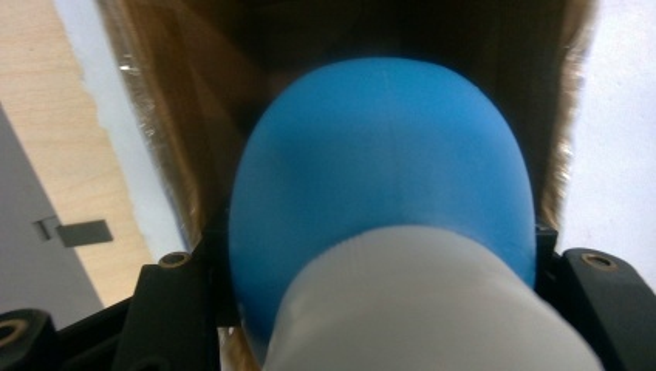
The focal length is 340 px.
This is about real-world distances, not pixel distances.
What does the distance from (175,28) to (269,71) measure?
5.35 inches

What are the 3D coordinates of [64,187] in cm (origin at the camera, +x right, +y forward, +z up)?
(-21.9, 27.6, -0.2)

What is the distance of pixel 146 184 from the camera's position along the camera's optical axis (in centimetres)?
26.0

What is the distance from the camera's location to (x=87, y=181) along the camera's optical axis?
0.274m

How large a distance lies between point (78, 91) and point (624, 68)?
38.9cm

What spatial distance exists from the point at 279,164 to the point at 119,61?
0.040 metres

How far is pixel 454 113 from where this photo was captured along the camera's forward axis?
81mm

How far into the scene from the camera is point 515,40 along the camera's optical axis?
0.293 ft

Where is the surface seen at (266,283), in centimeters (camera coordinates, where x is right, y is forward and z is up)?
(-1.5, 8.3, -2.4)

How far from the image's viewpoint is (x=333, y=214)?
0.078 metres

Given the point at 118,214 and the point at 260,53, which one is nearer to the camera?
the point at 260,53

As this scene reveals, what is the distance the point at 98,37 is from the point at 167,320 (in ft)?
0.770

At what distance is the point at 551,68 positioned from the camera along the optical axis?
77 millimetres

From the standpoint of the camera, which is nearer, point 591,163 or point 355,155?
point 355,155

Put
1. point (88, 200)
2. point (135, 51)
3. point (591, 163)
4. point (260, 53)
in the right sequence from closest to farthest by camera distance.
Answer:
point (135, 51), point (260, 53), point (591, 163), point (88, 200)

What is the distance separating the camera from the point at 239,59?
15.6cm

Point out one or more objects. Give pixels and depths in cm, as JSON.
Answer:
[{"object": "blue bottle", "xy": [379, 169], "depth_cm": 7.8}]

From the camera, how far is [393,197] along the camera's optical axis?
77 millimetres
